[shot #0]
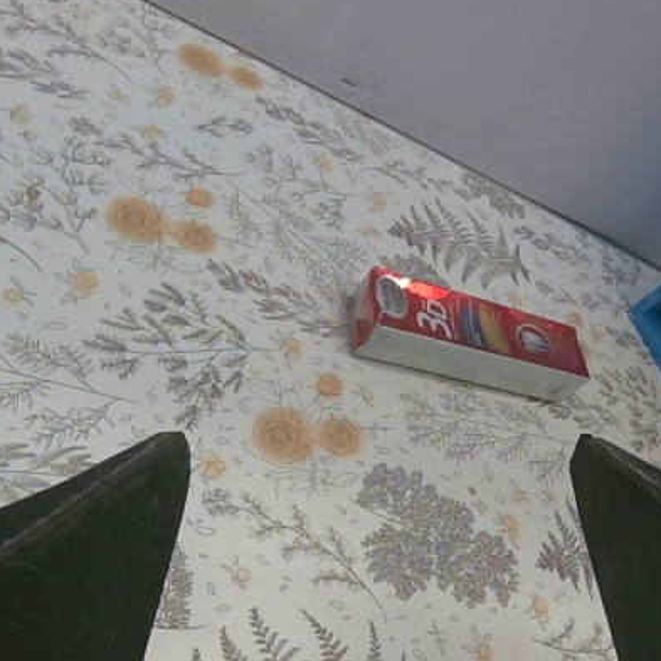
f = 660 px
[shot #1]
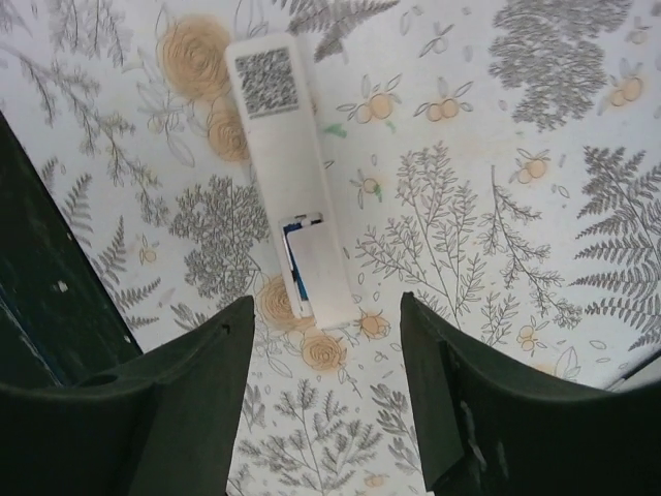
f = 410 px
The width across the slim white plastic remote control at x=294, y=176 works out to four centimetres.
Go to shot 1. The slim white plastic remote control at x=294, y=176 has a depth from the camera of twenty-one centimetres.
